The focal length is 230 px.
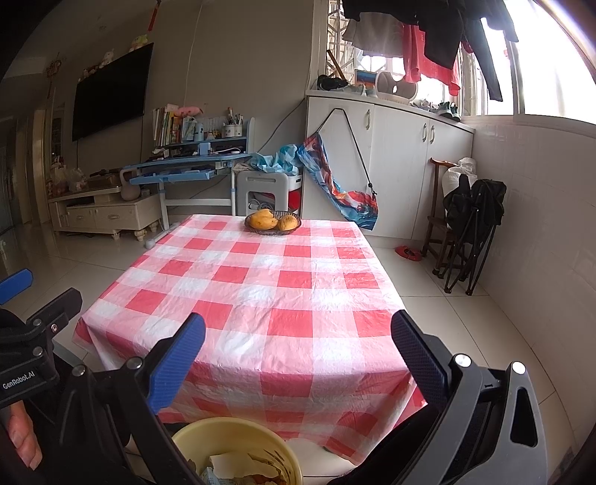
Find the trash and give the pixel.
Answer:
[238,472]

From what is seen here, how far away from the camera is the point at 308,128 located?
1.21 metres

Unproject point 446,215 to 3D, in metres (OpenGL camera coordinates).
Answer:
(0.814, 0.194, -1.055)

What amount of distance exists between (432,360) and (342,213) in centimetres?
134.6

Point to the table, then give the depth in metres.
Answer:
(279, 299), 0.331 metres

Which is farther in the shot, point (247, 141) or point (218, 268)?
point (247, 141)

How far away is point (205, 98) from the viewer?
132.1 cm

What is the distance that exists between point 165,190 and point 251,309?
5.542 ft

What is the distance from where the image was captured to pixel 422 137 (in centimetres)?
118.2

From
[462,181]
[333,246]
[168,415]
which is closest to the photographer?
[168,415]

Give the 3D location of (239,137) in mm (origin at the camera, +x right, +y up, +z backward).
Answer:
(-382, 743, -1346)

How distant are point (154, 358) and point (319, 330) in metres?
0.23

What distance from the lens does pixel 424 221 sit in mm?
1414

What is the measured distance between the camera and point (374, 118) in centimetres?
116.0

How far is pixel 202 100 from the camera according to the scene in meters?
1.33

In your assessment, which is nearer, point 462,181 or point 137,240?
point 462,181

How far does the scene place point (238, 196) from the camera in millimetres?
1414

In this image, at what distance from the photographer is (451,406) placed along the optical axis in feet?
0.14

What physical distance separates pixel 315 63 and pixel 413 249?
5.031 ft
